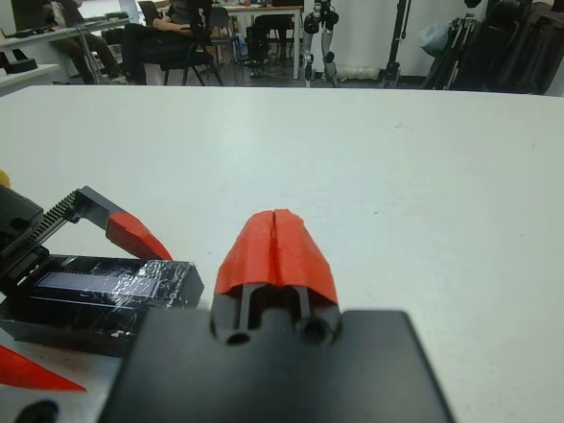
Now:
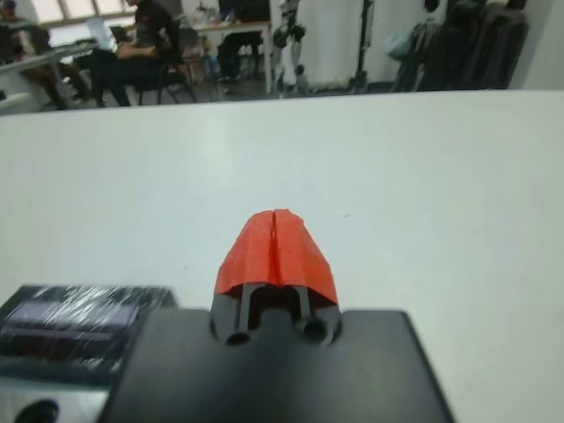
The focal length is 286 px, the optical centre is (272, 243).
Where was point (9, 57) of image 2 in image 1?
[40, 26]
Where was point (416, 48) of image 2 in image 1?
[453, 44]
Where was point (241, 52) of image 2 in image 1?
[270, 35]
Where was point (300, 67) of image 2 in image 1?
[330, 55]
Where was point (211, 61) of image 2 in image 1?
[239, 43]
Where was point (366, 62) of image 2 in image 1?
[399, 54]
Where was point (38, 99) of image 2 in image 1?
[67, 70]
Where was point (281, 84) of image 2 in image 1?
[309, 71]
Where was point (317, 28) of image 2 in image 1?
[351, 15]
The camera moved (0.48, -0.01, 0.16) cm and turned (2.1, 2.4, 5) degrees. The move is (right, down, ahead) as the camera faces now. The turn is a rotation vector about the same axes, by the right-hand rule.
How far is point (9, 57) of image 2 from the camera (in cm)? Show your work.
Match in image 1: (40, 26)
Lens distortion: too large to triangulate
Depth ≈ 237.7 cm
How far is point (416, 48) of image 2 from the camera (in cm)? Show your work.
Match in image 1: (453, 44)
Lens distortion: small
Without the rotation = (453, 44) rotated by (-2.1, -2.4, -5) degrees = (416, 50)
Disparity in y = 50 - 48 = 2 px, too small to triangulate
Depth ≈ 224.4 cm
